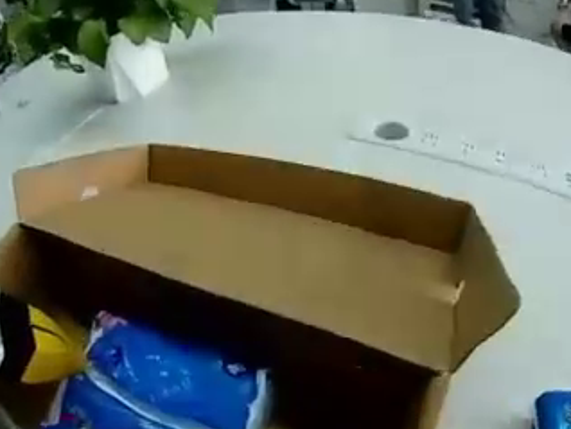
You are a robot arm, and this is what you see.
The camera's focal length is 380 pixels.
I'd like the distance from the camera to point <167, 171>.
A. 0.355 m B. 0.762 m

A. 0.355 m

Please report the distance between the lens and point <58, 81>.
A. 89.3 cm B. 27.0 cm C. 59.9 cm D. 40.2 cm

A. 89.3 cm

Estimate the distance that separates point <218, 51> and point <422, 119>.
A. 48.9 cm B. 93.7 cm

A. 48.9 cm

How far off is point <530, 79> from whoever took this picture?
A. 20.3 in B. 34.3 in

A. 20.3 in

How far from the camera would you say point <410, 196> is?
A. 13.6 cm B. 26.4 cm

B. 26.4 cm

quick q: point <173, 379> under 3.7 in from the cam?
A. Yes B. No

B. No

